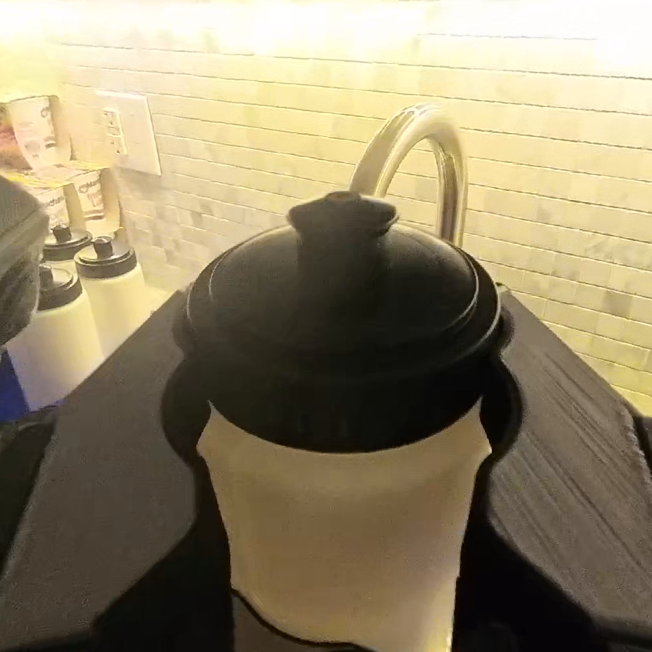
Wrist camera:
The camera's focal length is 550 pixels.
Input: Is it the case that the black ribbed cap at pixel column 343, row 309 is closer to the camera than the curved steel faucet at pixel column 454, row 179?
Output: Yes.
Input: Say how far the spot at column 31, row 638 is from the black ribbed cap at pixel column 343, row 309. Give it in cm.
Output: About 7 cm.
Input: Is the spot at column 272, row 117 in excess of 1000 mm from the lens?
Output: No.
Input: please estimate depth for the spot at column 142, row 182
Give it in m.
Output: Close to 0.92 m.
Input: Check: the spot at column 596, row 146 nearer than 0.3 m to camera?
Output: No.
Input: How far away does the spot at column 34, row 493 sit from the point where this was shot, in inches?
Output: It's 3 in away.
